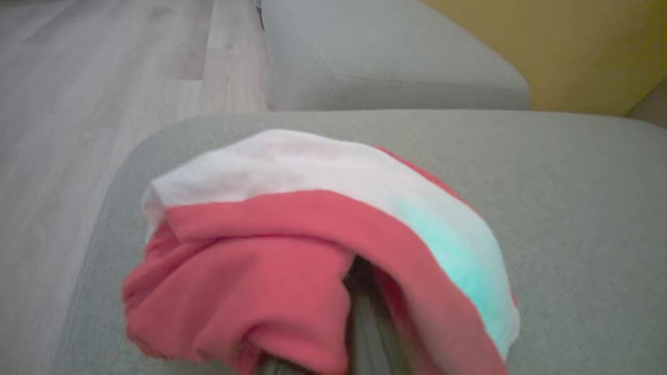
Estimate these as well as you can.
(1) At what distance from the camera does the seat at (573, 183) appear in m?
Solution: 0.342
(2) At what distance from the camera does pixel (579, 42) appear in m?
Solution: 0.535
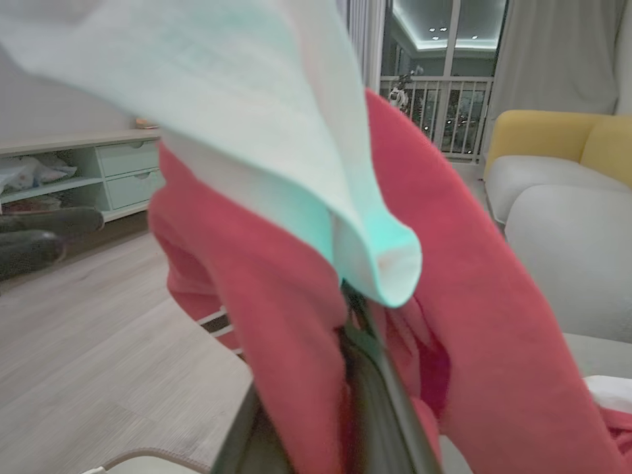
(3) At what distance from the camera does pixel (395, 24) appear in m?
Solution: 3.515
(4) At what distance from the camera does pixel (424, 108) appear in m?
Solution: 3.554
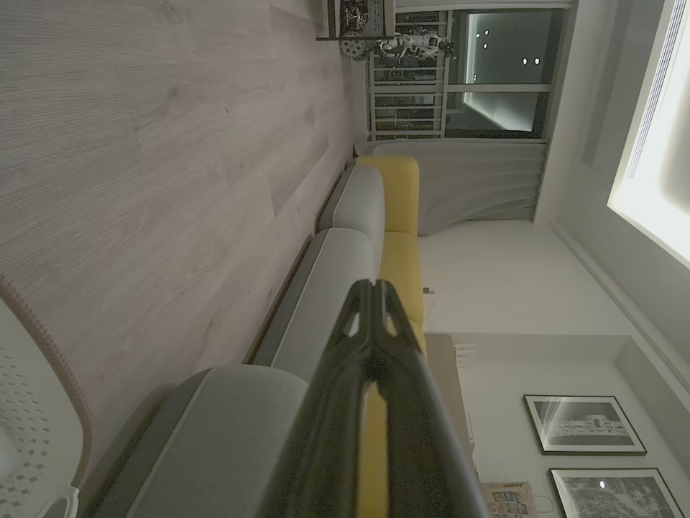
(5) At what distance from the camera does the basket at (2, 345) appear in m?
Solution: 0.362
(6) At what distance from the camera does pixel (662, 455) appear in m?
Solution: 1.870
